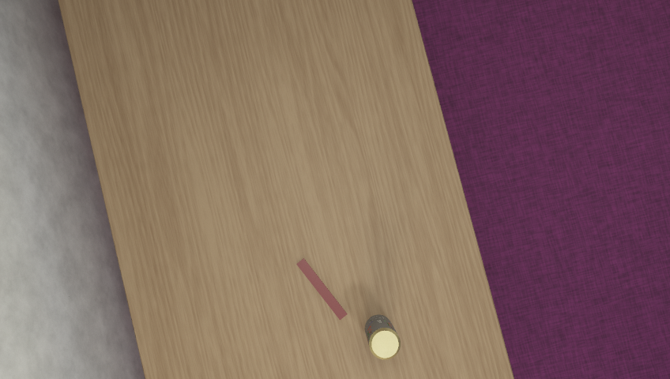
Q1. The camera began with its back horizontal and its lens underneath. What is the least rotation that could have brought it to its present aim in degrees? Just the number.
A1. 3

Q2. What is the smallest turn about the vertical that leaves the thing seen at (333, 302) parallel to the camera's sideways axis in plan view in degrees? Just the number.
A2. 52

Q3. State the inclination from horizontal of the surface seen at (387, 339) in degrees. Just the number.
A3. 0

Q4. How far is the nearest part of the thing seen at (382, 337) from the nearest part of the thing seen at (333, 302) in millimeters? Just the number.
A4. 39

